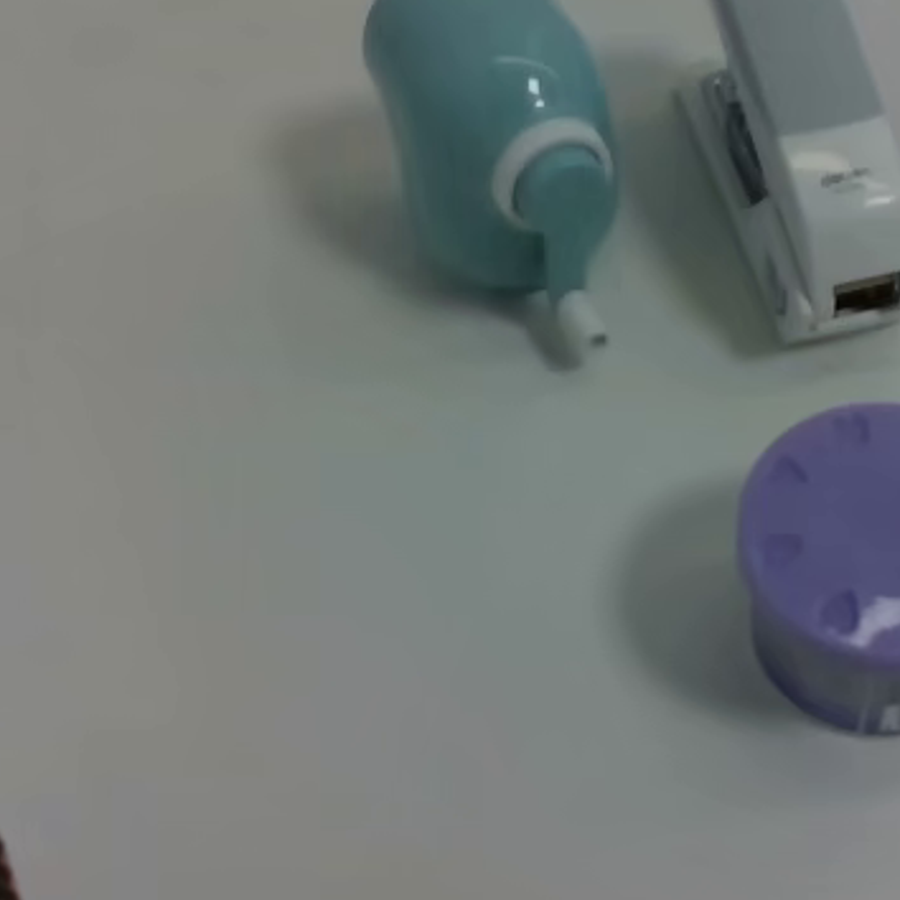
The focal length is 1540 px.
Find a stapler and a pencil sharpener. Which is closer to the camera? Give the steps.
Stapler: pixel (804, 110), depth ≈ 44.2 cm
Pencil sharpener: pixel (888, 540), depth ≈ 36.4 cm
Depths: 36.4 < 44.2
Closer: pencil sharpener
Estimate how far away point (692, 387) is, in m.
0.47
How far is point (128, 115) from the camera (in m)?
0.55
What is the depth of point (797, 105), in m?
0.44
